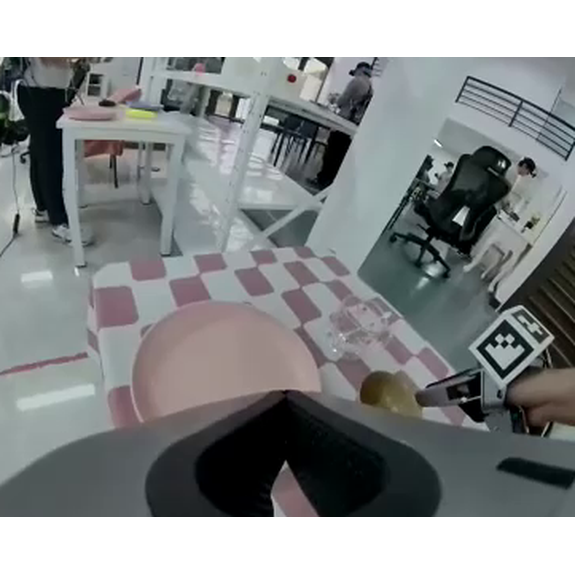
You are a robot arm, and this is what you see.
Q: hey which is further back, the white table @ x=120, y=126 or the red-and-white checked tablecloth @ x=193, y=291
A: the white table
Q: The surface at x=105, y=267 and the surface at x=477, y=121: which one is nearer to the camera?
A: the surface at x=105, y=267
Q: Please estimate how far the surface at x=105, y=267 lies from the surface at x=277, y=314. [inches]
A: 13.0 in
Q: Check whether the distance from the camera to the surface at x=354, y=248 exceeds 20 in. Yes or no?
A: yes
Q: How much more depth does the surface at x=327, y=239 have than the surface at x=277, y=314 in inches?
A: 24.0 in
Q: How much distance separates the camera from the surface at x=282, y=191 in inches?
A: 44.9 in
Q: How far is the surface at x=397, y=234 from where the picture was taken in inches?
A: 86.7 in
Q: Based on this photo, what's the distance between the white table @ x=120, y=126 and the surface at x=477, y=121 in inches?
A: 254.9 in
